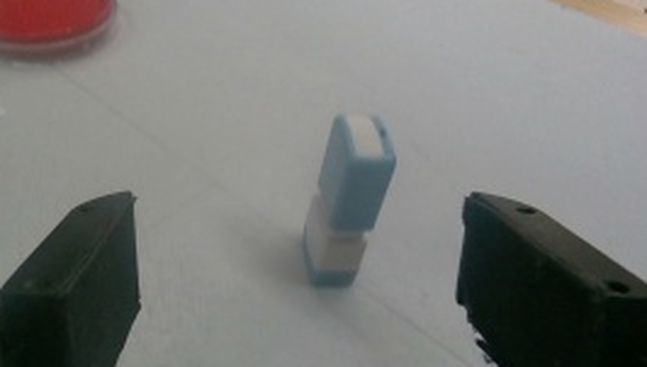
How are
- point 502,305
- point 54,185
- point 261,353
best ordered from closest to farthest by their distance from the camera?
point 502,305 < point 261,353 < point 54,185

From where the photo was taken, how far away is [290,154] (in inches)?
9.34

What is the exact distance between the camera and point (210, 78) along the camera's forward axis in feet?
0.873

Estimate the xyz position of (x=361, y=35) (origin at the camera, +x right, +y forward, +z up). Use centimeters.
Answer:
(2.1, 32.3, 8.8)

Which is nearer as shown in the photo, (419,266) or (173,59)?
(419,266)

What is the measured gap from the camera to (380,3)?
0.356 metres

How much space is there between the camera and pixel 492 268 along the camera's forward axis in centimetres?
9.5

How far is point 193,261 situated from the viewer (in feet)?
0.616

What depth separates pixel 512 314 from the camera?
0.293 feet

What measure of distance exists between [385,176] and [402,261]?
6.2 centimetres

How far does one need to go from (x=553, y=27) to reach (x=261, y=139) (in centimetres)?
23.5

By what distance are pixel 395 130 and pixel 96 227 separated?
0.654ft

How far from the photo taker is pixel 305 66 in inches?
11.38

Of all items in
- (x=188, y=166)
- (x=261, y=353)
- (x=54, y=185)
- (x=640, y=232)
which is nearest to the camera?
(x=261, y=353)

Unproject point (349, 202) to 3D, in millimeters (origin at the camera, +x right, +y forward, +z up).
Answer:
(7, 162, -6)

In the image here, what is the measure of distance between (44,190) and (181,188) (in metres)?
0.054

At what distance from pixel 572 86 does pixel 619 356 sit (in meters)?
0.282

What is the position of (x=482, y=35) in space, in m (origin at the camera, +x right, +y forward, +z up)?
(0.098, 0.348, 0.092)

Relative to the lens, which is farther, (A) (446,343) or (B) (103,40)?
(B) (103,40)

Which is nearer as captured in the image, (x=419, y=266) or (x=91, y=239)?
(x=91, y=239)

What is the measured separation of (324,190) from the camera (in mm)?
171

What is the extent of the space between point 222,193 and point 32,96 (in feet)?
0.351

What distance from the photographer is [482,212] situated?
0.098m
